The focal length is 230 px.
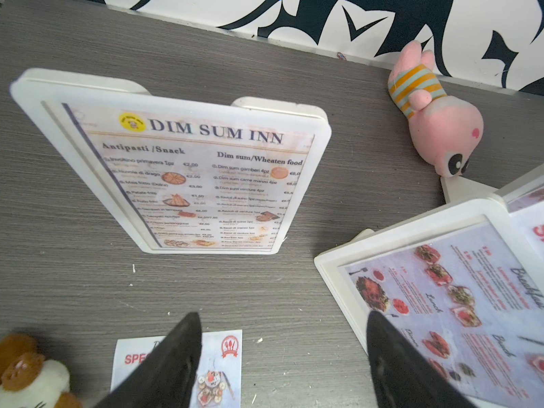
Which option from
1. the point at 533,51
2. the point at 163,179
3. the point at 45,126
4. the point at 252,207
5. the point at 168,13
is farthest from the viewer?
the point at 533,51

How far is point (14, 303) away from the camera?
263 mm

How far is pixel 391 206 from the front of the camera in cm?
36.6

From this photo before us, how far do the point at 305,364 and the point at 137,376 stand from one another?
0.279 meters

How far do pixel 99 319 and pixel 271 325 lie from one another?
7.82 inches

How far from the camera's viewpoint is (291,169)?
0.165m

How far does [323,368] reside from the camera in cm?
29.2

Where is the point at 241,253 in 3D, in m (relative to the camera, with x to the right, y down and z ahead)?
(-0.040, 0.061, 0.307)

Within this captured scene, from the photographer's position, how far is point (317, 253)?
327mm

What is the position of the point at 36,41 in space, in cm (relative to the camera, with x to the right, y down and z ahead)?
(-35.1, -22.6, 34.4)

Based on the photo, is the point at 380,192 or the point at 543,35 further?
the point at 543,35

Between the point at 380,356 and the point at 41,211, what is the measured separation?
1.256 feet

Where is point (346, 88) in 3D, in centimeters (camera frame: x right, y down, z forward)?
(13.9, -20.2, 41.5)

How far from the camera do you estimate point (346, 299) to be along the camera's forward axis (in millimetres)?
293

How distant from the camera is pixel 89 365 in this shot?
259 mm

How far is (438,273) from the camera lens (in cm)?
18.4

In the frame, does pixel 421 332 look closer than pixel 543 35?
Yes

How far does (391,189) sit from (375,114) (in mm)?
137

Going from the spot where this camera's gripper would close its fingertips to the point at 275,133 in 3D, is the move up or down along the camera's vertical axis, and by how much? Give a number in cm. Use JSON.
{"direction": "up", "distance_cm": 8.7}

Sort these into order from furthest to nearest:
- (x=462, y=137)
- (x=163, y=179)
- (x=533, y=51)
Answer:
1. (x=533, y=51)
2. (x=462, y=137)
3. (x=163, y=179)

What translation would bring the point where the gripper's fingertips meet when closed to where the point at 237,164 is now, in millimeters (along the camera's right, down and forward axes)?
(-27, -74, 63)

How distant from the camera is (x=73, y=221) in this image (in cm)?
29.1

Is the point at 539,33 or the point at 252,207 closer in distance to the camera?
the point at 252,207

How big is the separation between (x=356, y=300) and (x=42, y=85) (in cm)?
31.5

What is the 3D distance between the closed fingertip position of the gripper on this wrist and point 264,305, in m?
0.217

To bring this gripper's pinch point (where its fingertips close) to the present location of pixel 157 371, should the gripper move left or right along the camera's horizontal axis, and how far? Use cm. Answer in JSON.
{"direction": "left", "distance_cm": 3.6}

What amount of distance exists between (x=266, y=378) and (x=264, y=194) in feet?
0.727
